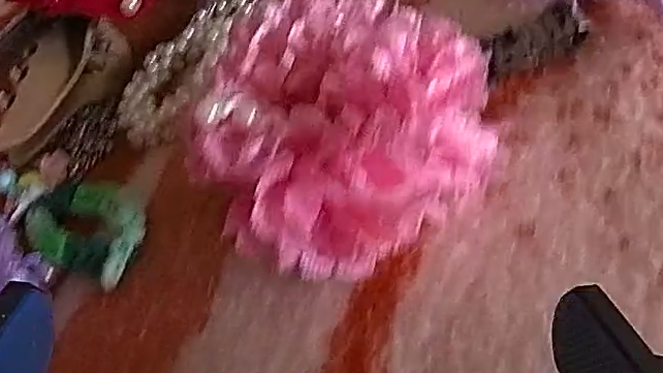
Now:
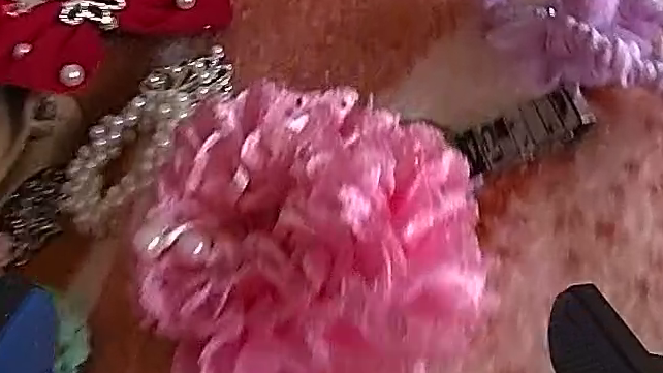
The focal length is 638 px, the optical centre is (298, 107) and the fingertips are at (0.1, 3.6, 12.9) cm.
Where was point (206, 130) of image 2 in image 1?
[255, 27]
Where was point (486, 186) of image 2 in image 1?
[498, 87]
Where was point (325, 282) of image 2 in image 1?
[362, 126]
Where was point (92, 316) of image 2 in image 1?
[147, 205]
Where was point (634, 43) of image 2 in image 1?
out of view
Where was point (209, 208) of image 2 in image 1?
[259, 90]
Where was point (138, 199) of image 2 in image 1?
[191, 105]
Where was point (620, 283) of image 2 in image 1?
[615, 156]
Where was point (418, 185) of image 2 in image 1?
[439, 58]
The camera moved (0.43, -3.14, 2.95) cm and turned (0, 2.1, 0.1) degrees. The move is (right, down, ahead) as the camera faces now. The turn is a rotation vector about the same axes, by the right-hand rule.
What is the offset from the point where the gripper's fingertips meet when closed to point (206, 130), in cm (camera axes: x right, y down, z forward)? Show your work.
Match in image 1: (255, 27)
Lens distortion: small
Without the rotation = (255, 27) rotated by (0, -2.1, -0.1) degrees = (231, 27)
Shift in y = 27 - 130 = -103 px
Pixels from centre = 27 - 107 = -80 px
Depth = (focal length * move down - pixels from centre * move ahead) / shift = (638 * (-3.14) - (-80) * 2.95) / (-103) = (-2003.32 - (-236)) / (-103) = -1767.32 / (-103) = 17.2 cm
Right of the camera = (x - centre x) * depth / focal length = (206 - 298) * 17.2 / 638 = -2.5 cm
Down from the camera = (y - centre y) * depth / focal length = (130 - 107) * 17.2 / 638 = 0.6 cm
From the fingertips = (right, down, depth) - fingertips = (-2.5, 0.6, 17.2) - (0.1, 3.6, 12.9) = (-2.6, -3.0, 4.3) cm
Is that point where the fingertips would close? no
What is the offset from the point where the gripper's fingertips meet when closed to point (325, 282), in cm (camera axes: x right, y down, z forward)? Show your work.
Match in image 1: (362, 126)
Lens distortion: small
Without the rotation = (362, 126) rotated by (0, -2.1, -0.1) degrees = (338, 126)
Shift in y = 126 - 282 = -156 px
Pixels from centre = 126 - 107 = 19 px
Depth = (focal length * move down - pixels from centre * move ahead) / shift = (638 * (-3.14) - 19 * 2.95) / (-156) = (-2003.32 - 56.05) / (-156) = -2059.37 / (-156) = 13.2 cm
Right of the camera = (x - centre x) * depth / focal length = (325 - 298) * 13.2 / 638 = 0.6 cm
Down from the camera = (y - centre y) * depth / focal length = (282 - 107) * 13.2 / 638 = 3.6 cm
From the fingertips = (right, down, depth) - fingertips = (0.6, 3.6, 13.2) - (0.1, 3.6, 12.9) = (0.5, 0.0, 0.3) cm
Is that point where the fingertips would close? yes
